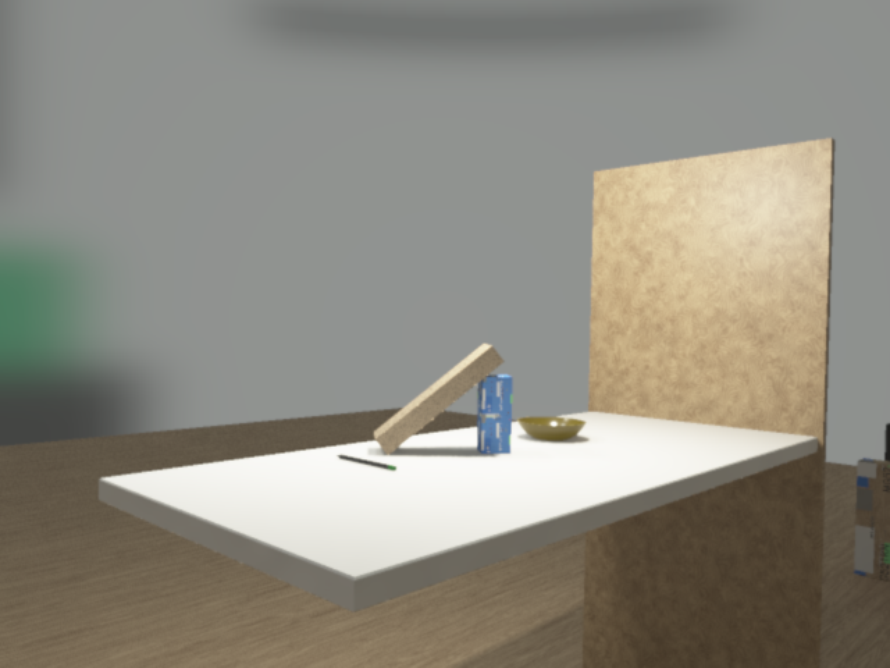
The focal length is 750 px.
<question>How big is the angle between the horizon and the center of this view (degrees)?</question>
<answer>Around 1 degree</answer>
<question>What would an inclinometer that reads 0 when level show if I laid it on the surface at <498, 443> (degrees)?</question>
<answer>Around 90 degrees</answer>
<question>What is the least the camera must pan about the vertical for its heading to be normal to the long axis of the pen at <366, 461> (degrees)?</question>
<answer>Around 43 degrees</answer>
